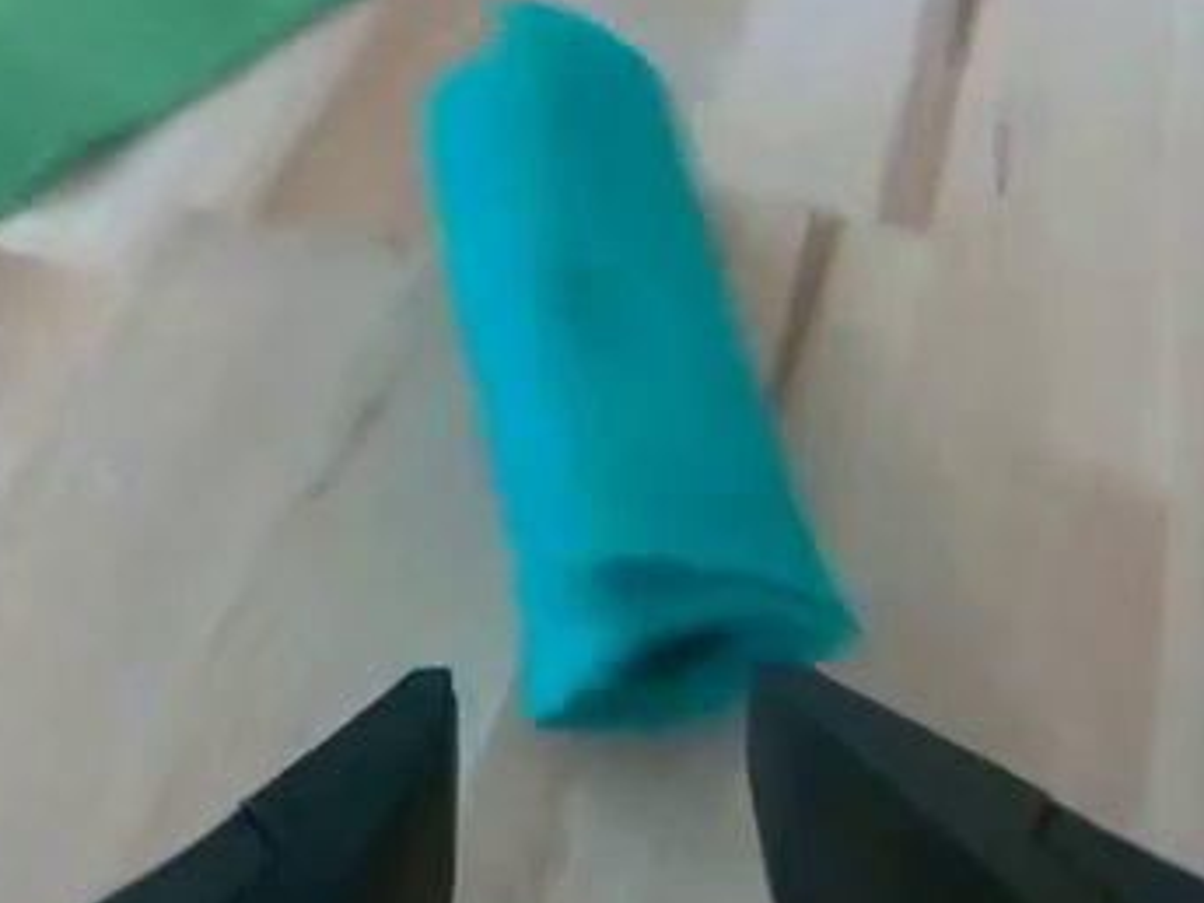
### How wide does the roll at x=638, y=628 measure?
3.9cm

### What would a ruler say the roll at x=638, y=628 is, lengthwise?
10.8cm

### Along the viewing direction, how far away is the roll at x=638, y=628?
13.7cm

